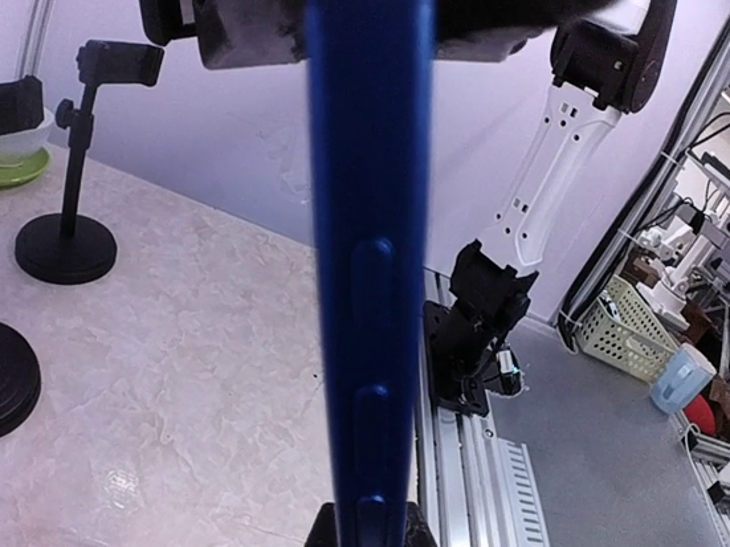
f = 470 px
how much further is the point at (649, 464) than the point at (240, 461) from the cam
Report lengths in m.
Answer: approximately 0.212m
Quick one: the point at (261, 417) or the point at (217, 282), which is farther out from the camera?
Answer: the point at (217, 282)
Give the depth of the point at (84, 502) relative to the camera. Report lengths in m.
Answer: approximately 0.236m
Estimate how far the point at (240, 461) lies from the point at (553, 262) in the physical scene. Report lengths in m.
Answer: approximately 0.605m
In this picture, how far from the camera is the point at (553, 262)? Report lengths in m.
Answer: approximately 0.740m
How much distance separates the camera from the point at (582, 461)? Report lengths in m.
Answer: approximately 0.482m
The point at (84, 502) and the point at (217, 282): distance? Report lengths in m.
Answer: approximately 0.292m
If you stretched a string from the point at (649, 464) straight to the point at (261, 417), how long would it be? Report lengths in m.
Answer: approximately 0.532m
